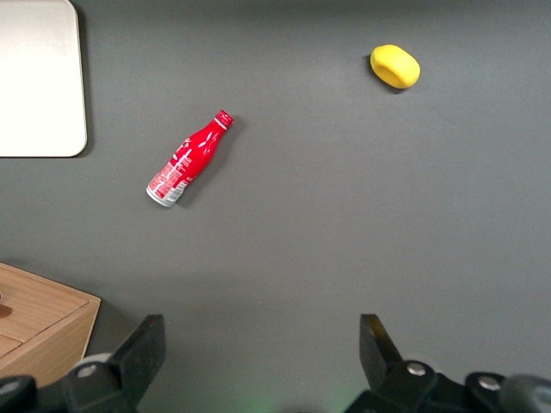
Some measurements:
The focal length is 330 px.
In this image, is the bottle narrower than 10 cm? (yes/no) yes
If you measured the bottle with a tape, what would you get along its longest side, in cm? Tell me briefly. Taking its longest dimension, the bottle measures about 18.8 cm.
